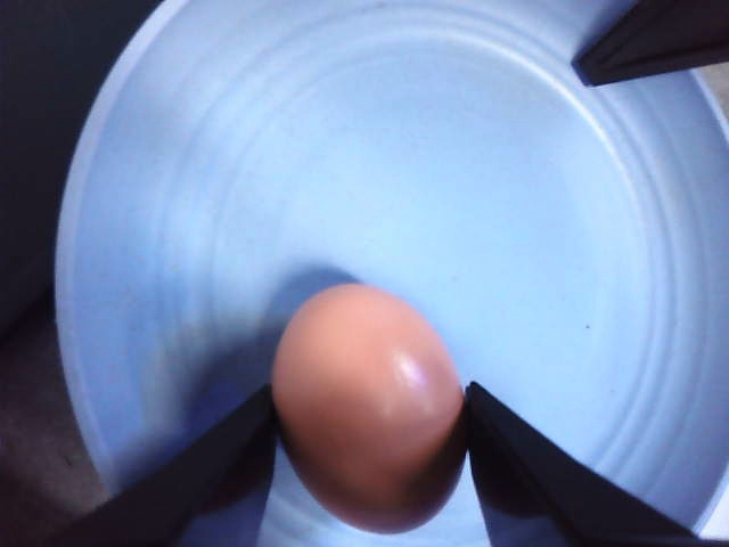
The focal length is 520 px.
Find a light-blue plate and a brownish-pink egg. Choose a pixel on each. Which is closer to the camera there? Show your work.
Light-blue plate: pixel (277, 150), depth ≈ 12.5 cm
Brownish-pink egg: pixel (368, 396), depth ≈ 9.9 cm
Depths: 9.9 < 12.5
Closer to the camera: brownish-pink egg
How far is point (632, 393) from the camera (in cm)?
16.7
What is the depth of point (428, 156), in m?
0.142
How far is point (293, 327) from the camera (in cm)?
11.2
